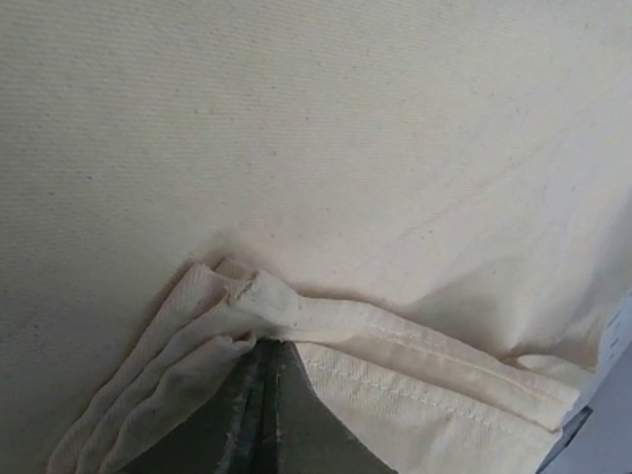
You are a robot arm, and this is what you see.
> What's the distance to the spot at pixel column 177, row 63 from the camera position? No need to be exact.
approximately 8 centimeters
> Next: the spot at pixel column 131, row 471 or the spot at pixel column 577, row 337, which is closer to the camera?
the spot at pixel column 131, row 471
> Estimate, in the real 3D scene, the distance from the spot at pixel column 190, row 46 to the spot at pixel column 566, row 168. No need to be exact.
approximately 17 centimeters
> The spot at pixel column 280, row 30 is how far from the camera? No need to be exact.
approximately 9 centimeters
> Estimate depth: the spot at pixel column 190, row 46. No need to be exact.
approximately 8 centimeters
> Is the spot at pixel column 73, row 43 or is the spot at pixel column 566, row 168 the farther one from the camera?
the spot at pixel column 566, row 168
